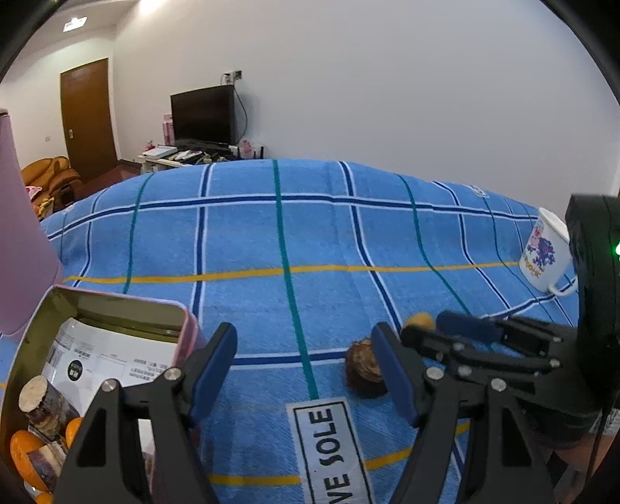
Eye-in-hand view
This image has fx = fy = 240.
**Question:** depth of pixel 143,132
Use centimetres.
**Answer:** Approximately 208.5 centimetres

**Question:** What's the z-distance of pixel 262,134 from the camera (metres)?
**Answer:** Approximately 1.377 metres

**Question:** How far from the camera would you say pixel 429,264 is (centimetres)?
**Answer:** Approximately 23.2 centimetres

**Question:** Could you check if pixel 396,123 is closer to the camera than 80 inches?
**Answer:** Yes

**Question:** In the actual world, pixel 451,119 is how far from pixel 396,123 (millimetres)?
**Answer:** Approximately 282 millimetres

